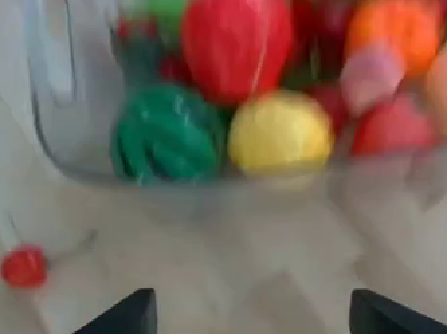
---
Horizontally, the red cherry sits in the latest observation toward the left.
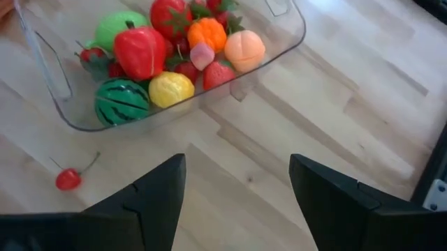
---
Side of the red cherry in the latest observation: left.
